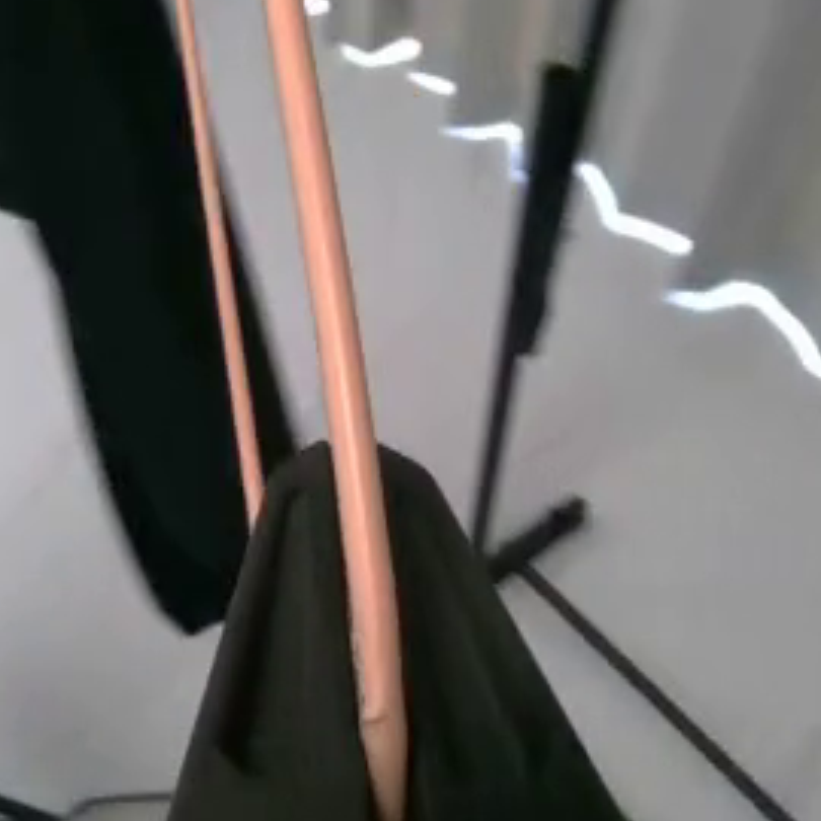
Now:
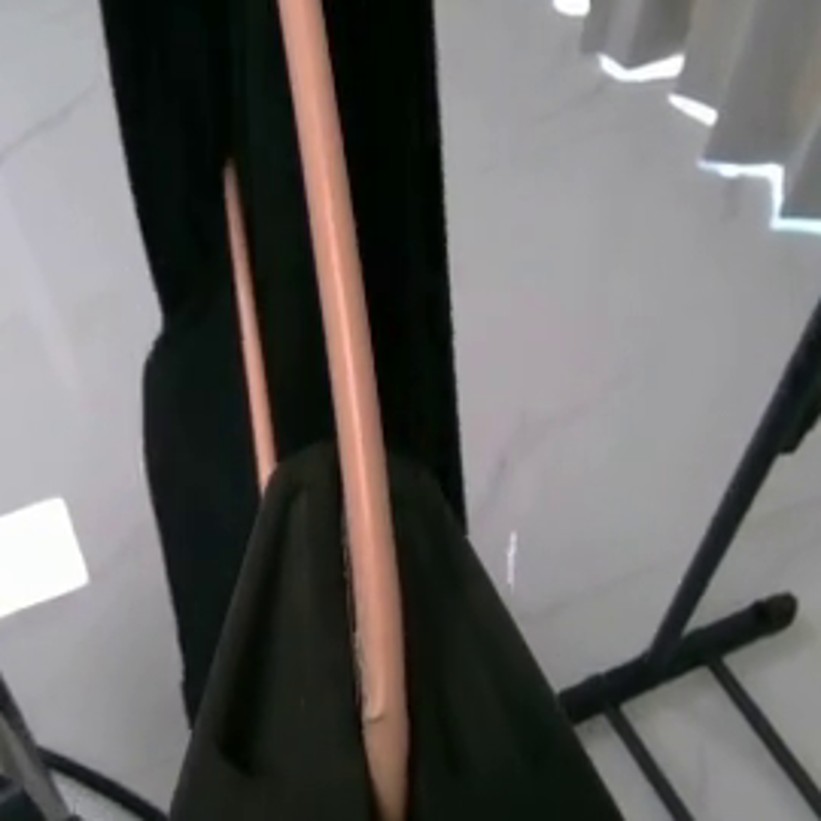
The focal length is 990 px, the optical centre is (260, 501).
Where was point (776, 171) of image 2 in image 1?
[510, 131]
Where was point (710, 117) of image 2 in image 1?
[448, 88]
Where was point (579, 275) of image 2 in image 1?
[351, 248]
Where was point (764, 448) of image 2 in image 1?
[507, 355]
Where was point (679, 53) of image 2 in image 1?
[409, 36]
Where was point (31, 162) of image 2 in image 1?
out of view
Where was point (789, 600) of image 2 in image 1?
[577, 502]
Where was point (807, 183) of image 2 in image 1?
[535, 138]
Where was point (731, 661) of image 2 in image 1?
[539, 566]
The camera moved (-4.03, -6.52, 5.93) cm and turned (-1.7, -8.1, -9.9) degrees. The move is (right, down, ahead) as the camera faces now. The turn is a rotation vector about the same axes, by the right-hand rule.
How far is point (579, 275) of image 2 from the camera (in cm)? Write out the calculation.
Same point in image 1: (351, 248)
Lens distortion: small
Without the rotation = (351, 248) rotated by (1.7, 8.1, 9.9) degrees = (542, 242)
Parallax in x = 542 - 579 = -37 px
Pixels from centre = 542 - 260 = 282 px
Depth = (focal length * move right - pixels from centre * move ahead) / parallax = (990 * (-4.03) - 282 * 5.93) / (-37) = (-3989.7 - 1672.26) / (-37) = -5661.96 / (-37) = 153.0 cm
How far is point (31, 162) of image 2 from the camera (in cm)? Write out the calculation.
Same point in image 1: out of view, so can't triangulate
Estimated depth ≈ 176.8 cm
